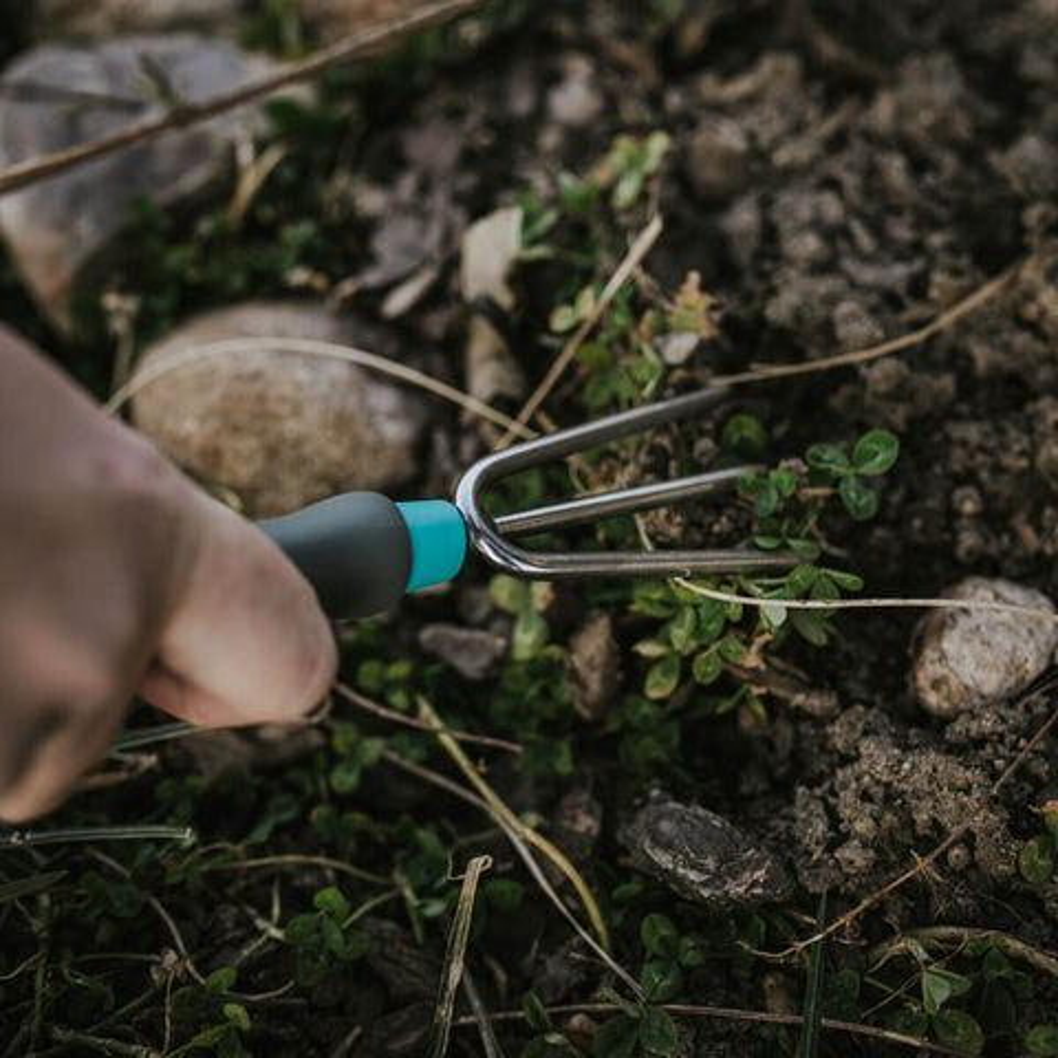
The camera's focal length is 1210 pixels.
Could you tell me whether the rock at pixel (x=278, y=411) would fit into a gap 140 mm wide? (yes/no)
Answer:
yes
